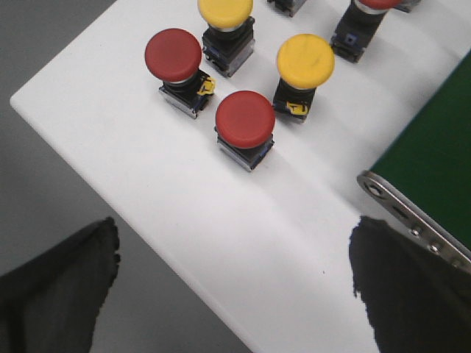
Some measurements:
Query: How far is the red button at x=244, y=114 from where the picture was taken (centimetres)? Digits only.
Result: 23.0
Query: How far from the camera would you say the yellow button at x=305, y=60 is (centimetres)? Digits only.
Result: 23.8
Query: Estimate the red button at x=244, y=114's real width, not how big it looks in the image. Report lengths in centimetres. Digits only.
Result: 3.8
